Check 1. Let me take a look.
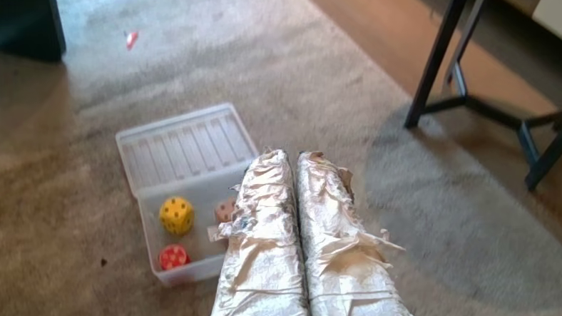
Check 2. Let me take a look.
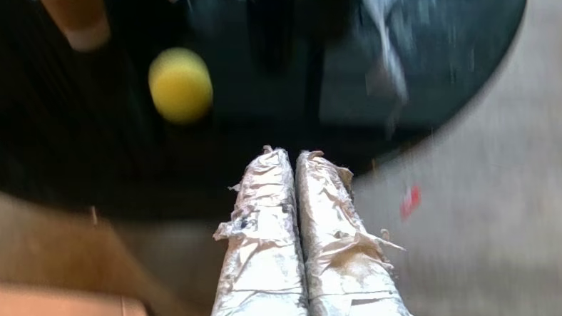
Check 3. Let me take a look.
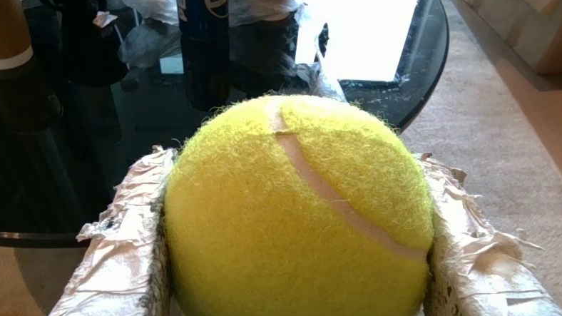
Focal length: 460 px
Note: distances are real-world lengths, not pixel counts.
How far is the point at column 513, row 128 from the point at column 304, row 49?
834 mm

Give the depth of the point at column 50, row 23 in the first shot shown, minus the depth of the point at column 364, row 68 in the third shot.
454 mm

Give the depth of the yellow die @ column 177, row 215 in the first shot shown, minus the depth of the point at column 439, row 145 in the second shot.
-222 mm

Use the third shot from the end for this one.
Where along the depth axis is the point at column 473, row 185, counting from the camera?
980 mm

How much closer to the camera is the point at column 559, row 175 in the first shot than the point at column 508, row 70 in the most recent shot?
397 mm

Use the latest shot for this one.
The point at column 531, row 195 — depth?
1057 mm

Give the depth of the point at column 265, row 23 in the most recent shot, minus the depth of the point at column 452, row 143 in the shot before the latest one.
-383 mm

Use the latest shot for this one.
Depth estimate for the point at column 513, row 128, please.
1225 mm

